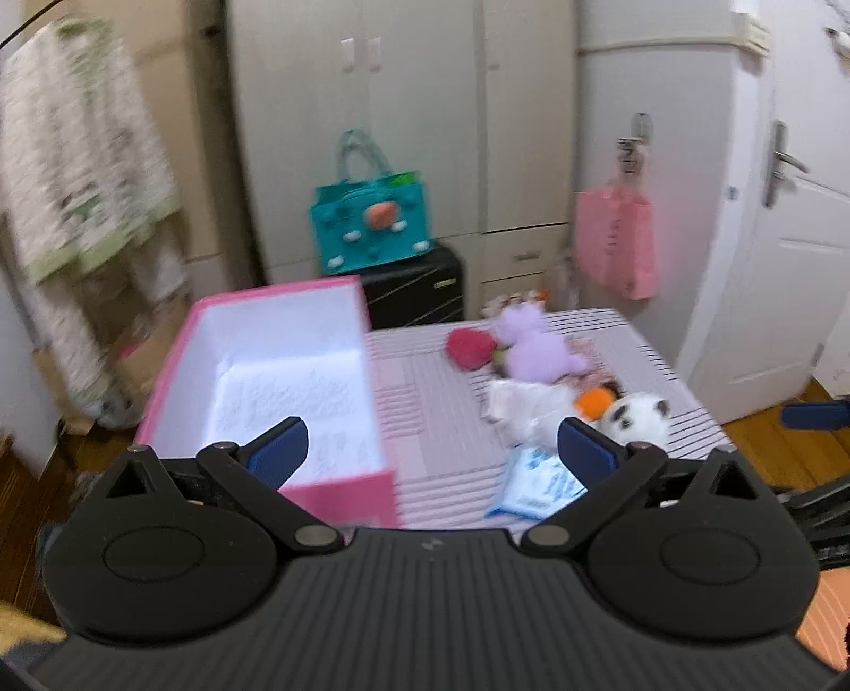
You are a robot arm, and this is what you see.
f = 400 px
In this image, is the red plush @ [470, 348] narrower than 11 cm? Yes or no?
yes
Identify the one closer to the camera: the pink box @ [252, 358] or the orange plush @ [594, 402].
the orange plush
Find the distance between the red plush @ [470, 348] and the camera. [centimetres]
approx. 47.8 cm
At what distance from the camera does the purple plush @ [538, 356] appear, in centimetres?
approx. 42.2 cm
